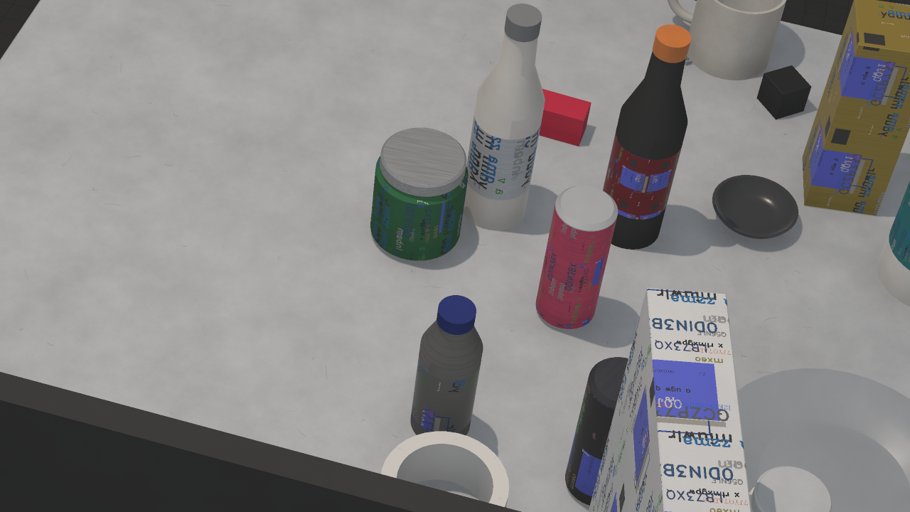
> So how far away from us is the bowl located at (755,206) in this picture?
1.74 m.
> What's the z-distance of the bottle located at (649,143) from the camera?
1.59 m.
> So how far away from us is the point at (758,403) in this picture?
1.56 m.
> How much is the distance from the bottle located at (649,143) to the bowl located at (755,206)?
0.19 m.
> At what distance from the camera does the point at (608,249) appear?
1.55 m.
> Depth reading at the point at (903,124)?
1.66 m.
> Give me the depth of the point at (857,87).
1.64 m.
